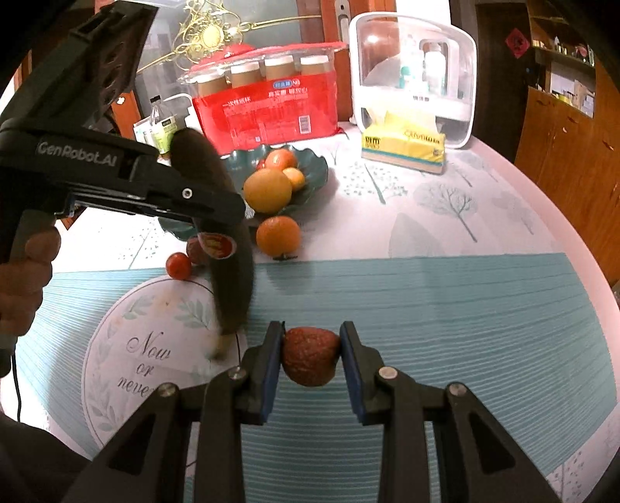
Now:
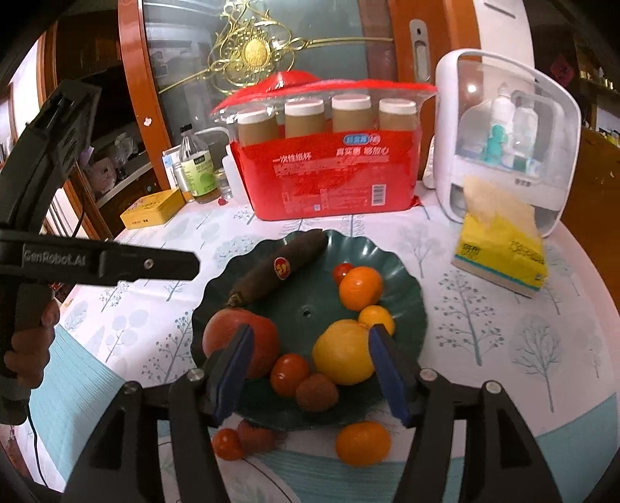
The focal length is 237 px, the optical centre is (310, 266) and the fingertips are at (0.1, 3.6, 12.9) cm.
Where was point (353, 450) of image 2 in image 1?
[268, 236]
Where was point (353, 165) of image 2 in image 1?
[281, 102]
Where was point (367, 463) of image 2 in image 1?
[282, 251]
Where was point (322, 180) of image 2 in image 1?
[260, 117]
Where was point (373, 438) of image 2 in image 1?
[283, 222]
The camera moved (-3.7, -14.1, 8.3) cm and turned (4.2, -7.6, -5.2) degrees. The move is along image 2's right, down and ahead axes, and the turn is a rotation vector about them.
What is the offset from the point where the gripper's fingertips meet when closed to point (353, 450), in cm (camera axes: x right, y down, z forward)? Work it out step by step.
Same point in image 1: (268, 236)
Lens distortion: too large to triangulate
Depth ≈ 12.3 cm
Right of the camera ≈ 2.9 cm
Down from the camera ≈ 12.5 cm
Offset = (right, down, depth) − fingertips = (2.9, 12.5, 12.3) − (0.1, 3.6, 12.9) = (2.8, 8.9, -0.6) cm
Would closing now pinch that exact spot? no
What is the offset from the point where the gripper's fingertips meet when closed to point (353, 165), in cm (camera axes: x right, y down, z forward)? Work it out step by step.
Same point in image 1: (281, 102)
Lens distortion: too large to triangulate
Depth ≈ 31.1 cm
Right of the camera ≈ 6.0 cm
Down from the camera ≈ -14.3 cm
Offset = (right, down, depth) − fingertips = (6.0, -14.3, 31.1) − (0.1, 3.6, 12.9) = (5.9, -17.9, 18.2) cm
Would closing now pinch that exact spot? no
